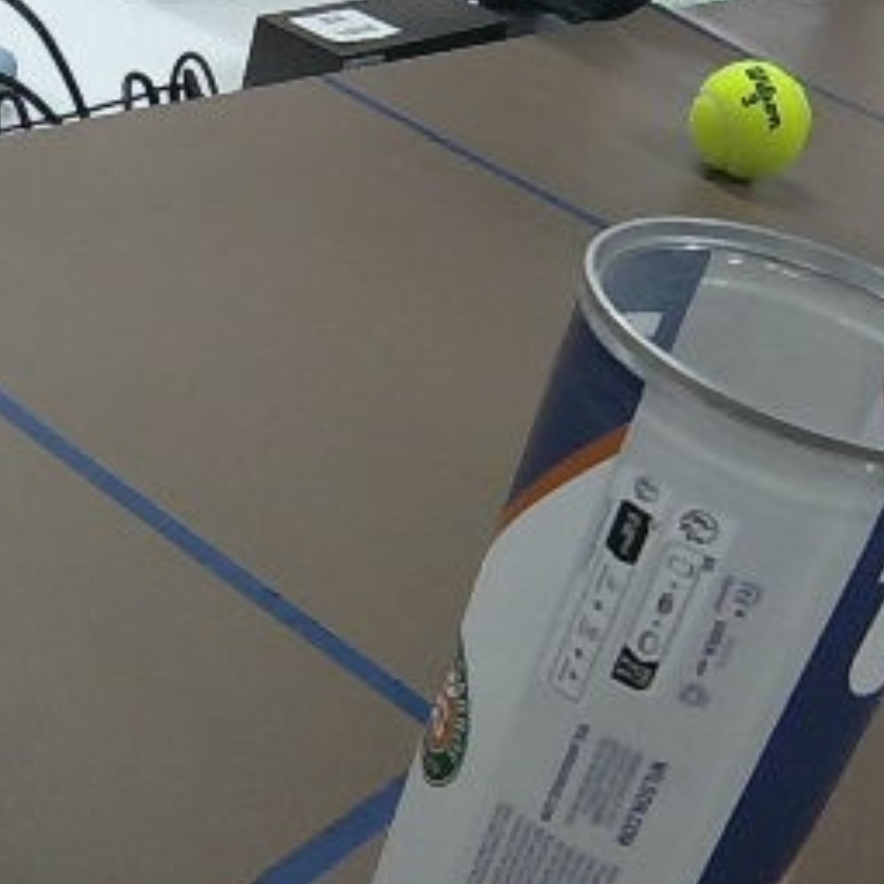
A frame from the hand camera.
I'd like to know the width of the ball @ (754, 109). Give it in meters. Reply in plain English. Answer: Best guess: 0.067 m.
